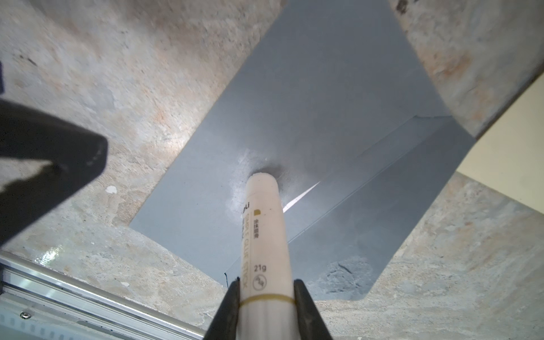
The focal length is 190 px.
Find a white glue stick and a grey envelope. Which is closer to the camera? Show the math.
White glue stick: at (267, 316), depth ≈ 6.8 cm
Grey envelope: at (329, 111), depth ≈ 11.7 cm
Comparison: 6.8 < 11.7
Closer: white glue stick
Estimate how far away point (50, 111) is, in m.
0.125
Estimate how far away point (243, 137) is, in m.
0.127
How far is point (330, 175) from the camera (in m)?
0.136
